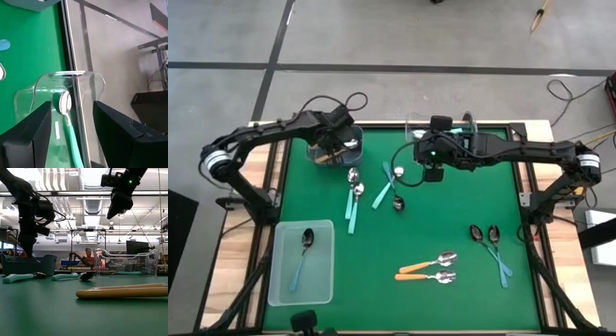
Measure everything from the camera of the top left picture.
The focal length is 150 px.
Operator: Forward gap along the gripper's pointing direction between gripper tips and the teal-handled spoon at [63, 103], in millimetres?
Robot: 221mm
